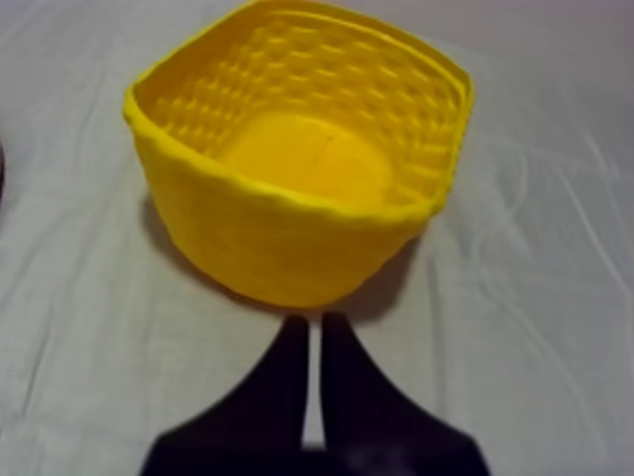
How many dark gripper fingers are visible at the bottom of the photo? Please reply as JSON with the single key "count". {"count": 2}
Is point (74, 131) or point (214, 346) the nearer one? Point (214, 346)
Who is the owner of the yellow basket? The photo cannot show this.
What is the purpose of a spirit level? A spirit level is used to check whether a surface is truly horizontal or vertical.
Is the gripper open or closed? The gripper is almost closed, with only a narrow gap remaining.
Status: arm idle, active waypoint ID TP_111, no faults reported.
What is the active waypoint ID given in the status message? The active waypoint ID is TP_111.
